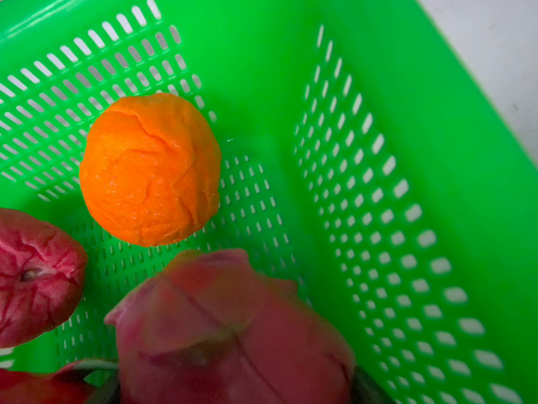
Prompt: Sorting detections by x descending, would the orange ball come after or before an object sitting exactly at the image centre?
Response: after

Prompt: If this photo were flipped left to right, which half would the orange ball appear in, left or right?
Response: right

Prompt: Would pulling the green basket at (387,198) to the left bring it closer to the centre of the photo?
Response: yes

